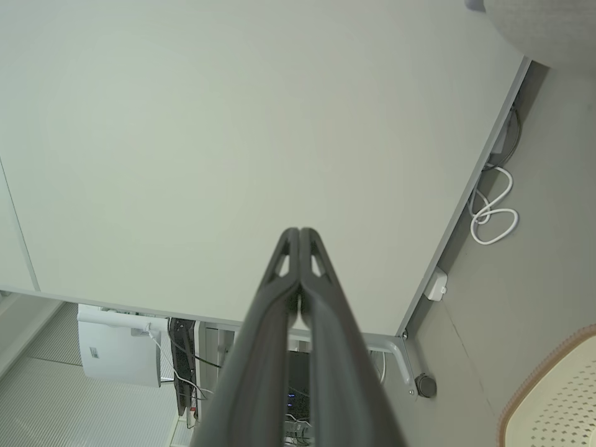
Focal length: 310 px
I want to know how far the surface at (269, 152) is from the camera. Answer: 0.706 meters
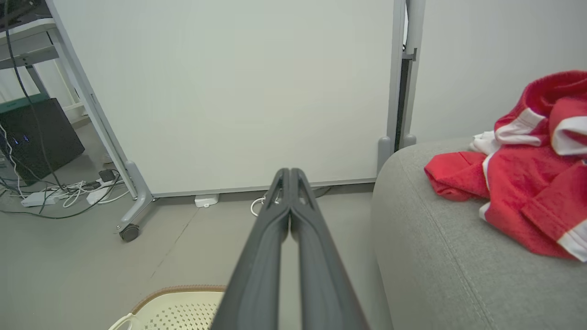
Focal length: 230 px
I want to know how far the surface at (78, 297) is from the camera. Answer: 0.637 meters
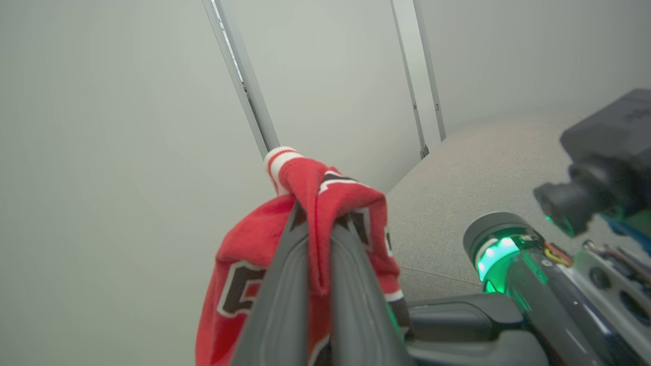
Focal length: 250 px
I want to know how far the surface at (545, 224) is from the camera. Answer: 0.395 meters
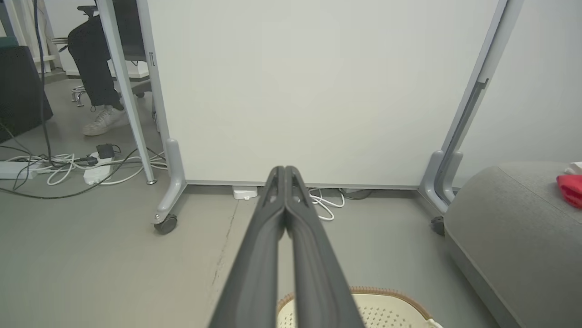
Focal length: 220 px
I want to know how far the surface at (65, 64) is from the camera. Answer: 2.541 meters
